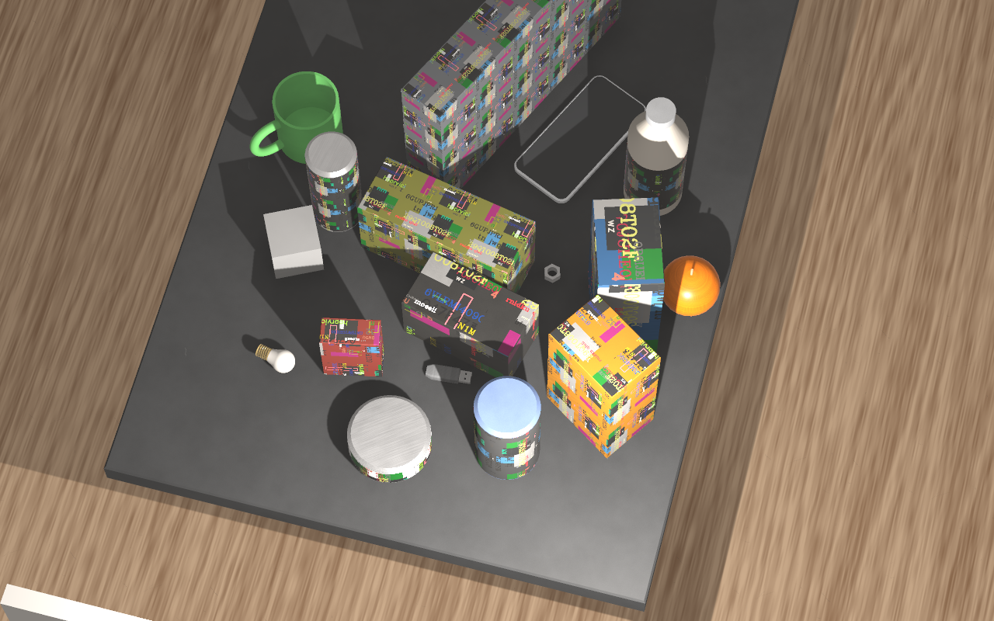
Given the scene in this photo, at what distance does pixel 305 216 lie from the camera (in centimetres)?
284.7

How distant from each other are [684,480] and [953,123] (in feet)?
2.16

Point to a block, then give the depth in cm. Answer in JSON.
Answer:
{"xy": [293, 241], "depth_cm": 283.5}

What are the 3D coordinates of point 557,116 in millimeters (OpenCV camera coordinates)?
(65, -208, 2944)

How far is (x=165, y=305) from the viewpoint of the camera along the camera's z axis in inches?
112.71

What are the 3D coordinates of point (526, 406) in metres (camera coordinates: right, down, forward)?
(0.029, 0.094, 2.682)

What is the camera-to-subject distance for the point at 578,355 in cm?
266.1

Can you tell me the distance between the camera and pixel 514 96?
2.87 metres

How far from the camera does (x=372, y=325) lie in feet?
9.06

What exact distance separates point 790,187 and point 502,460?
117.1 cm

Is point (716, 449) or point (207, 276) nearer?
point (207, 276)

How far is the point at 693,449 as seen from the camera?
11.887 ft

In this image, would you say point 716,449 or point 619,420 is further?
point 716,449

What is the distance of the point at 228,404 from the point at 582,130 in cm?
48.3

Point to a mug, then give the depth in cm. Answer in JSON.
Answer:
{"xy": [300, 115], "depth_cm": 295.0}

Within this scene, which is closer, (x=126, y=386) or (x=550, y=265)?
(x=550, y=265)

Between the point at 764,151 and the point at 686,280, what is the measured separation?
103.0 centimetres

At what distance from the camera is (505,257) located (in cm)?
277.9

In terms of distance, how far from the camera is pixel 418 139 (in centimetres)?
281.2
